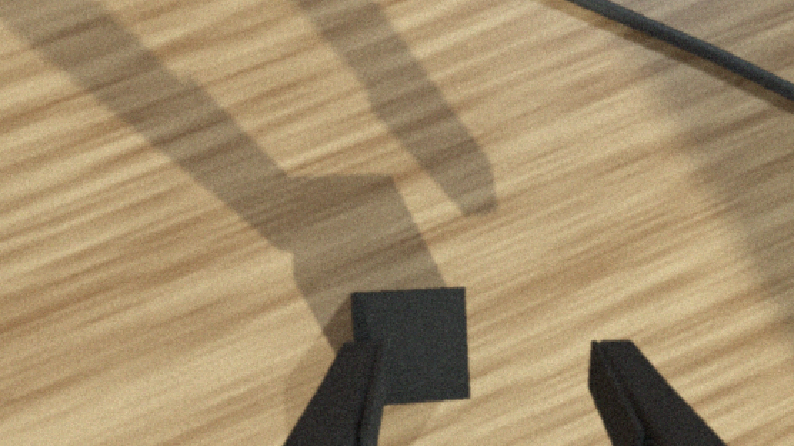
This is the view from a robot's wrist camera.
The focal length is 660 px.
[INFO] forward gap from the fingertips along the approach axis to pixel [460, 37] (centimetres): 6
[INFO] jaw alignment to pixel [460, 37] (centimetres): left 1, then up 7
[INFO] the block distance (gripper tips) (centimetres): 2
